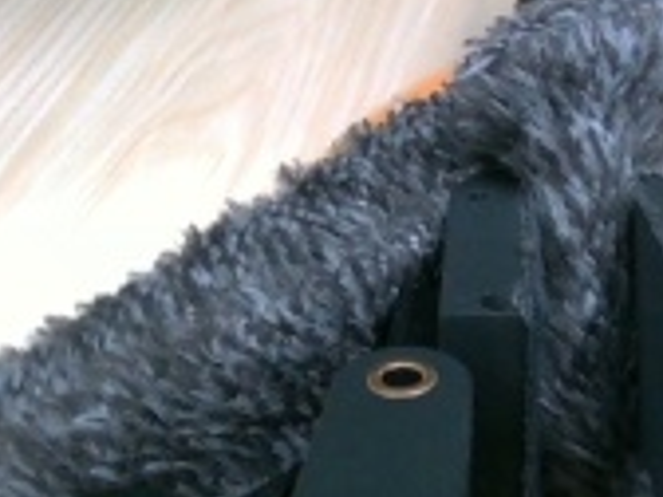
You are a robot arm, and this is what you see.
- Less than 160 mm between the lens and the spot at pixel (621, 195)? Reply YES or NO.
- YES
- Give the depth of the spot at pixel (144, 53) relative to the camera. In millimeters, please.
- 309 mm
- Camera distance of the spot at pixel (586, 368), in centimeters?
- 9.2 cm
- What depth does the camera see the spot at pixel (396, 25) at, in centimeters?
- 31.2 cm
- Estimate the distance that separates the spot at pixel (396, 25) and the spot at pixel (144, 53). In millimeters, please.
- 88 mm
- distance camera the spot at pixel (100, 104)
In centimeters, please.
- 29.8 cm
